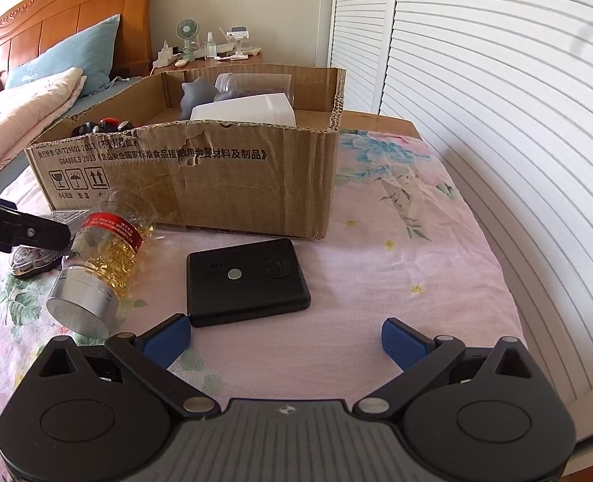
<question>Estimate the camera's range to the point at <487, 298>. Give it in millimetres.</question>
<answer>Its depth is about 160 millimetres.</answer>
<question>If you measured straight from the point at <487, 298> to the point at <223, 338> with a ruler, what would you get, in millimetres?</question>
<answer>It's about 162 millimetres.</answer>
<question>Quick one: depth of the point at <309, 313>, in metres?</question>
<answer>0.158 metres or so.</answer>
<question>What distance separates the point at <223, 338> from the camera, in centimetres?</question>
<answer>The point at <223, 338> sits about 14.4 centimetres away.</answer>
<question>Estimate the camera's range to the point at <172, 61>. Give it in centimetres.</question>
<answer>The depth is 103.4 centimetres.</answer>
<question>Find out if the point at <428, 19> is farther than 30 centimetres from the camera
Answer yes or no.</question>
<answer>yes</answer>
